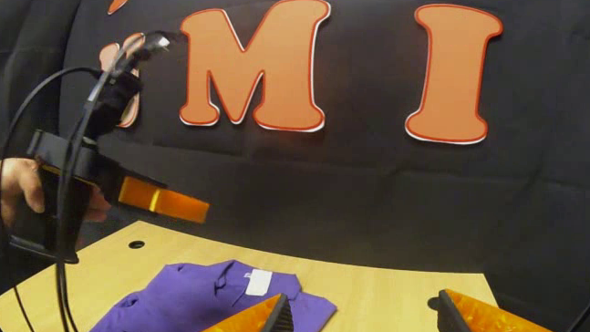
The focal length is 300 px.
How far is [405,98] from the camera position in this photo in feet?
1.654

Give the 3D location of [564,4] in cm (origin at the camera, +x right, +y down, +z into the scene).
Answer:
(50.7, -39.3, 30.5)

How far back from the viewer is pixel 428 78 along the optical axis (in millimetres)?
475

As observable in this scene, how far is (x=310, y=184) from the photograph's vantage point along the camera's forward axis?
2.124 ft

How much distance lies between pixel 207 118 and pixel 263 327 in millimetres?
611

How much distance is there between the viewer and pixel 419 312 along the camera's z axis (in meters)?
0.503

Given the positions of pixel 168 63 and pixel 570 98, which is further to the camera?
pixel 168 63

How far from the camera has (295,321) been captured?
498mm

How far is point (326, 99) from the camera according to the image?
55.1cm

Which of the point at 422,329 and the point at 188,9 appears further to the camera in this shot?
the point at 188,9

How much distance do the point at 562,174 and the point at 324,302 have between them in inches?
24.13

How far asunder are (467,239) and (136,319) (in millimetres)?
763

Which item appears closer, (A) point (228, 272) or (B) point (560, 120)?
(B) point (560, 120)

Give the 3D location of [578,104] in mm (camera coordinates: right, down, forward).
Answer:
(561, -156, 373)

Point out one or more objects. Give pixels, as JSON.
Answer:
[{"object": "cable", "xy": [60, 279]}]

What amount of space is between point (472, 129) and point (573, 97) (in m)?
0.250

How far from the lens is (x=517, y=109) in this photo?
436 mm

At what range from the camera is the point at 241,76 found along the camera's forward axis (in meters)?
0.585
